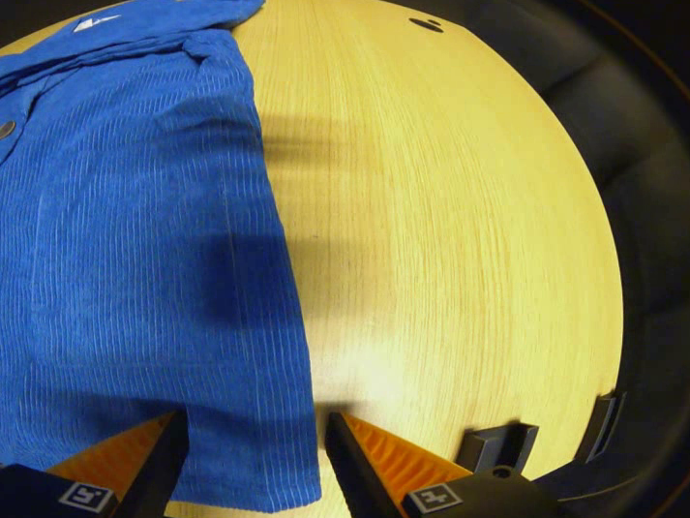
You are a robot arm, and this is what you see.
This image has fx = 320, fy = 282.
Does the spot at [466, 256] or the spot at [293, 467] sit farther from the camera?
the spot at [466, 256]
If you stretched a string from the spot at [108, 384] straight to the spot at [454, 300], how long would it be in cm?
approx. 18.8 centimetres
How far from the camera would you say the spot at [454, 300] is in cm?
approx. 16.7 centimetres
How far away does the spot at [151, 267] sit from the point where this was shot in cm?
approx. 12.5 centimetres
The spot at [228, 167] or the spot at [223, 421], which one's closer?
the spot at [223, 421]
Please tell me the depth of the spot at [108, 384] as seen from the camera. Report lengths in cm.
approx. 10.3 centimetres
